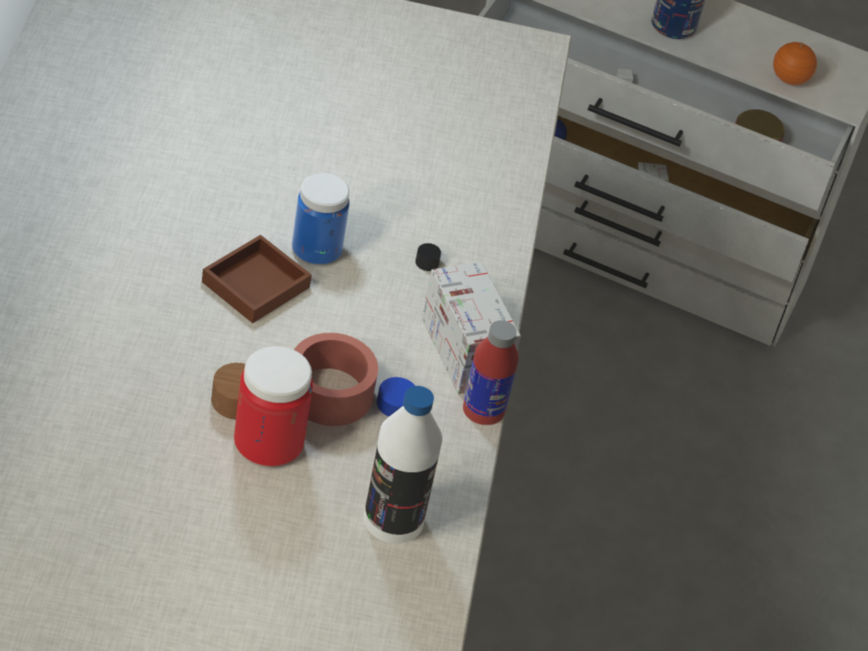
> Taking 6 m as the threshold, is the jar at (273,406) beyond it from the camera? Write 1 for yes and 0 for no.
0
> camera to the tray at (256,278) distance pls
Measure in meters. A rough figure will do.
2.5 m
> Figure out whether the surface at (688,291) or the cylinder at (392,394) is nearer the camera.
the cylinder at (392,394)
> Compare the depth of the surface at (858,497) and the surface at (398,494); which is closer to the camera?
the surface at (398,494)
> Depth check: which is nearer the camera, the surface at (353,412) or the surface at (704,648)?
the surface at (353,412)
> What's the camera depth reading for the surface at (252,438), in meters? A rough figure will do.
2.2 m
> Distance of the surface at (164,582) from camera < 5 m? Write 1 for yes and 0 for no.
1
